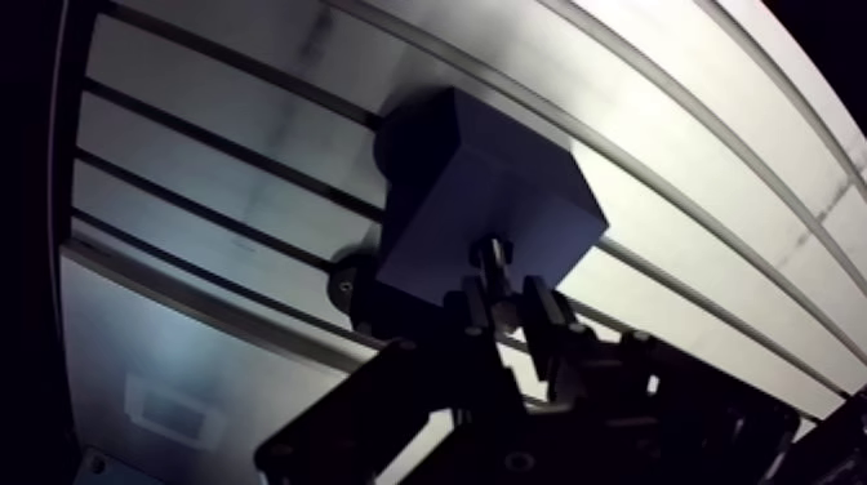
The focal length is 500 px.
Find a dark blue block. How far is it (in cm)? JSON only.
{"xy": [485, 181], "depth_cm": 18.8}
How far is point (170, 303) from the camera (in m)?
0.317
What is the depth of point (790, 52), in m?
0.205
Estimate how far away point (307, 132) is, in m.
0.252
